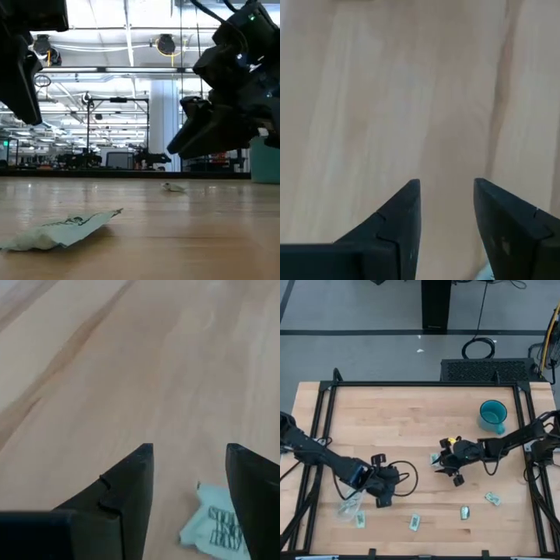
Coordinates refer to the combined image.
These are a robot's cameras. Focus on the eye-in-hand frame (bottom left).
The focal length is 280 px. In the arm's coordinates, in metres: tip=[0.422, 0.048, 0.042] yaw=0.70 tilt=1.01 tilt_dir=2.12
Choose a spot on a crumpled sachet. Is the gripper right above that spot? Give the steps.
Crumpled sachet: at (217, 526)
Going straight down, the gripper lands at: (159, 493)
Gap right in the picture ≈ 0.030 m
Gap up in the picture ≈ -0.014 m
Picture right, in the arm's axes = (cos(yaw), sin(yaw)) = (cos(0.70), sin(0.70)) = (0.765, 0.644)
Picture up, in the arm's axes = (-sin(yaw), cos(yaw)) = (-0.644, 0.765)
Move = gap right · picture right + gap up · picture up = 0.030 · (0.765, 0.644) + (-0.014) · (-0.644, 0.765) = (0.032, 0.009) m
Goal = tip + move = (0.422, 0.048) + (0.032, 0.009) = (0.454, 0.057) m
Distance to move = √(0.032² + 0.009²) = 0.033 m
Lined up (within 0.02 m)? 0.033 ≥ 0.02, so no
